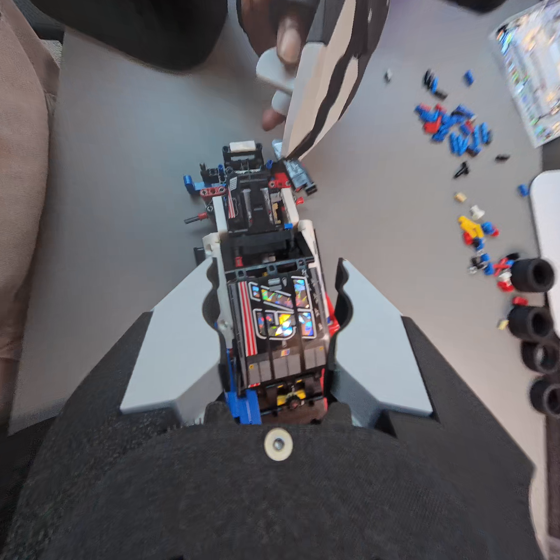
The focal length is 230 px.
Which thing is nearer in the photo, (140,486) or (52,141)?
(140,486)

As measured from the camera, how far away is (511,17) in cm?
32.4

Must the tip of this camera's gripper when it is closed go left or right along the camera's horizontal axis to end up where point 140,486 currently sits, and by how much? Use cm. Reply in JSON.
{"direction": "left", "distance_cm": 2.6}

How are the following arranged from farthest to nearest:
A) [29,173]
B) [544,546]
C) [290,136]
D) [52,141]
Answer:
1. [544,546]
2. [52,141]
3. [29,173]
4. [290,136]

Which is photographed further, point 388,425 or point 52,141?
point 52,141

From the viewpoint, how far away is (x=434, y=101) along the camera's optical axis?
0.296 m

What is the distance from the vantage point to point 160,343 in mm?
77

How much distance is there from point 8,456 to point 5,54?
1.014 ft

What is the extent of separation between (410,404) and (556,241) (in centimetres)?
42.7

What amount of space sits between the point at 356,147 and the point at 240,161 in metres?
0.140

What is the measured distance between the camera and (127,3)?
22.0cm

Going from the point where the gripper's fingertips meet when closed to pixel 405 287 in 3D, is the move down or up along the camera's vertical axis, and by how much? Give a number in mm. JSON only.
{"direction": "down", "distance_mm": 23}

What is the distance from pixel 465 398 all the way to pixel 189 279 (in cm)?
10.6

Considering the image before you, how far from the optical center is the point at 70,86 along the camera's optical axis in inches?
8.99

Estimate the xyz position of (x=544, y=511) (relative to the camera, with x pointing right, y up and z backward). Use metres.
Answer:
(0.326, -0.285, -0.290)

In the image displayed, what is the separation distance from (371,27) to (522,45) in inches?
11.71

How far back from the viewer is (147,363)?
7.1 centimetres

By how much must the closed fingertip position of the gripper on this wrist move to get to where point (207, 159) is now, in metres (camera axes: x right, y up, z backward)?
(-0.076, 0.112, -0.094)

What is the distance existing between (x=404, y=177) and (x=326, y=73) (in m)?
0.176

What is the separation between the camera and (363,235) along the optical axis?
0.891 feet

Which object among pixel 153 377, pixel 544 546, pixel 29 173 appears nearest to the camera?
pixel 153 377

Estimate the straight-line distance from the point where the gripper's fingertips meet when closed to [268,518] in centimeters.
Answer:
12.5

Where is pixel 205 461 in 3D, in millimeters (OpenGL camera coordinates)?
(-15, -36, -47)

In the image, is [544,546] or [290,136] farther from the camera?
[544,546]

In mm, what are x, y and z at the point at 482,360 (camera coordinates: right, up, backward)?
(248, -99, -288)

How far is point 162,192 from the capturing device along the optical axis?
0.237 m

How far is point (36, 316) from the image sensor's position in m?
0.212
